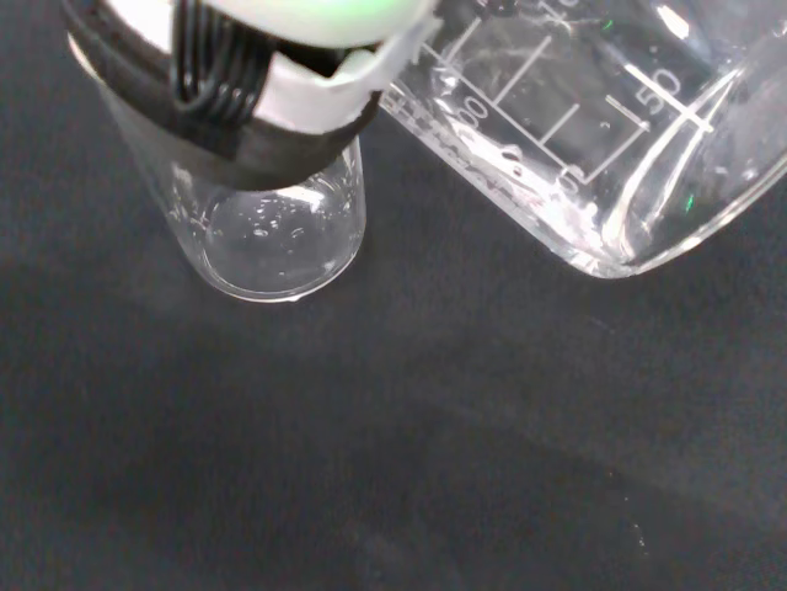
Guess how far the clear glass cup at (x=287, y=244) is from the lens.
24.3 cm
